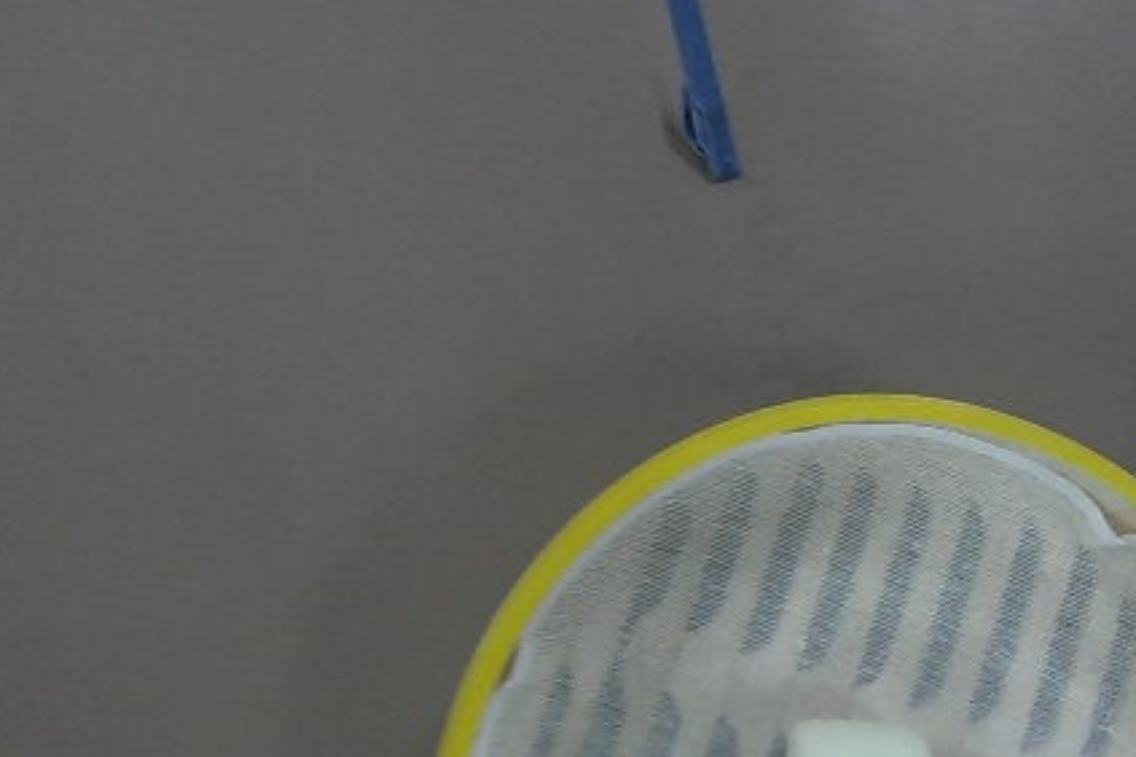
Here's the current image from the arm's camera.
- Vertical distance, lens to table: 0.37 meters
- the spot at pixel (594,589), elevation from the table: 0.03 meters
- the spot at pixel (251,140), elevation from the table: 0.00 meters
